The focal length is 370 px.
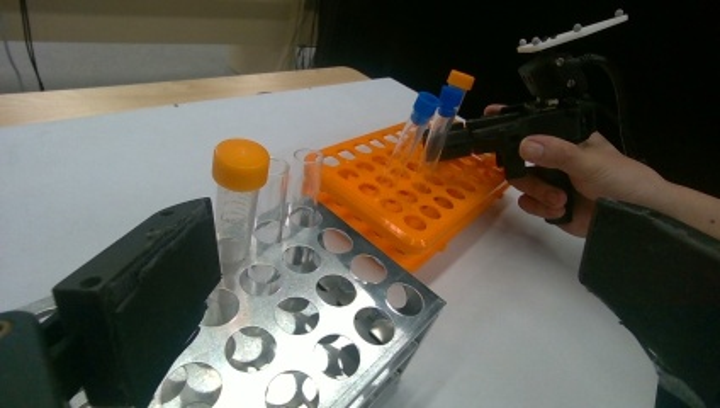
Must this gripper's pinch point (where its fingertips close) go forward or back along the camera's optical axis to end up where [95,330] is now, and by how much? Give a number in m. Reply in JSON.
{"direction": "back", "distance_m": 0.056}

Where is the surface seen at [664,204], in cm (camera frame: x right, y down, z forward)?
(23.9, 0.1, 28.7)

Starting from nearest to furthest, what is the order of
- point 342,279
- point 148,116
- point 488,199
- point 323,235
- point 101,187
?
point 342,279
point 323,235
point 101,187
point 488,199
point 148,116

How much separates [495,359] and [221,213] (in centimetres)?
20.9

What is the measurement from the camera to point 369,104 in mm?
552

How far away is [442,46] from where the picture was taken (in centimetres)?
124.5

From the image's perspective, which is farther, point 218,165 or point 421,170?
point 421,170

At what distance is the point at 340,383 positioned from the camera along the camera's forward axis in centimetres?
13.6

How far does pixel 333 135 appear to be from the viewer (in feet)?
1.472

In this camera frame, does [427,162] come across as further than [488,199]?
No

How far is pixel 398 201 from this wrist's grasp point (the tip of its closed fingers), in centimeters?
17.6

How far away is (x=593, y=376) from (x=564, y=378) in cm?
2.6

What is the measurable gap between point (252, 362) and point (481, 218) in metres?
0.309

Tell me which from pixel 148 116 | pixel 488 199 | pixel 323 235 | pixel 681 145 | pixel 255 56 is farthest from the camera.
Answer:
pixel 255 56

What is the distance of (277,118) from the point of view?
0.446 meters

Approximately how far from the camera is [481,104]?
119.5 cm

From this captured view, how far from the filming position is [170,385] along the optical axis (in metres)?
0.120

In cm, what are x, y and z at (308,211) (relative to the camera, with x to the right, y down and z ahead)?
(-2.8, 0.4, 20.2)

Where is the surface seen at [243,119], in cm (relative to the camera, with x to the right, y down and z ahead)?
(-13.3, -9.7, 42.3)

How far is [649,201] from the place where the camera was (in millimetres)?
288

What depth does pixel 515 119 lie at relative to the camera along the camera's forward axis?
1.011 ft

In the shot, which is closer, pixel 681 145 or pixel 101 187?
pixel 101 187

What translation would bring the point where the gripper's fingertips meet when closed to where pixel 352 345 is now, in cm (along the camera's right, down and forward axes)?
(-1.3, 5.5, 3.7)

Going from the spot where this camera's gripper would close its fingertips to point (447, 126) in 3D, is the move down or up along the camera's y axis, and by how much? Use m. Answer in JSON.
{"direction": "up", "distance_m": 0.061}

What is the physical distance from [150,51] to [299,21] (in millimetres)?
945

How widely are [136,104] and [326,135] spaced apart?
0.224 metres

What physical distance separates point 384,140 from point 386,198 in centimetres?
9.9
